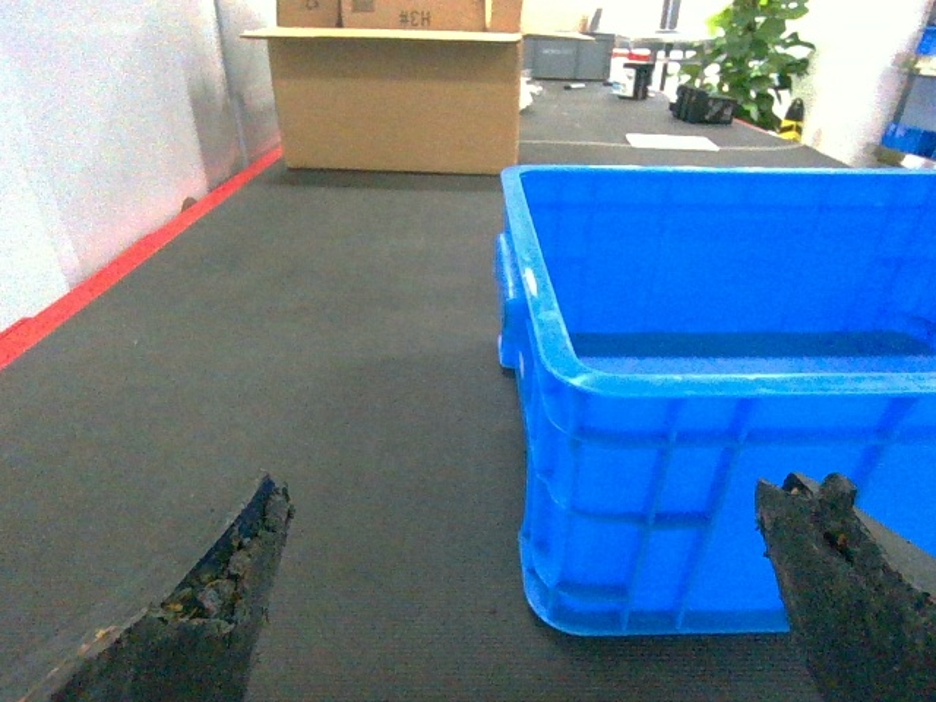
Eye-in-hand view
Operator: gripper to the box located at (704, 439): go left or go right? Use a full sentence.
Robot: The box located at (704, 439) lies to the gripper's right.
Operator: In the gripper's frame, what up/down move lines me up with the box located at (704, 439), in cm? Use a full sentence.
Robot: The gripper's vertical error to the box located at (704, 439), expressed in its own frame, is 8.5 centimeters down.
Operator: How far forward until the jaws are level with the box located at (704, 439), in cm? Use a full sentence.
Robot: The axial distance from the jaws to the box located at (704, 439) is 12.5 centimeters.
